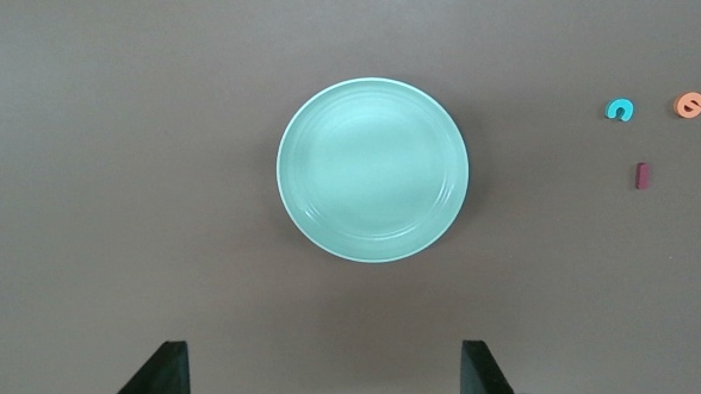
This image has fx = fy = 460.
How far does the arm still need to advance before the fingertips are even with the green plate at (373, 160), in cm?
33.5 cm

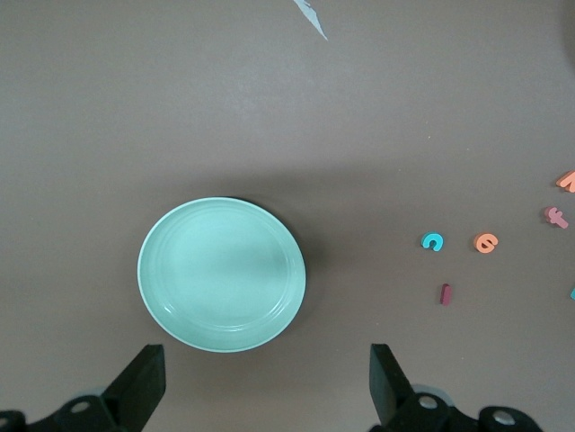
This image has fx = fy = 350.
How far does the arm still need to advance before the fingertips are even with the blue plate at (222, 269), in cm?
26.4 cm

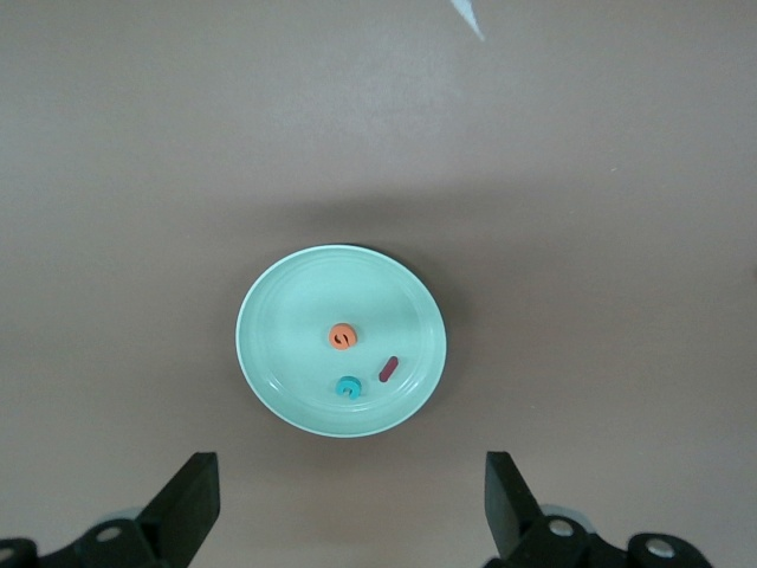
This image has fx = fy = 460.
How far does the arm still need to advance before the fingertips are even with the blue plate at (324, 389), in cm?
29.7 cm

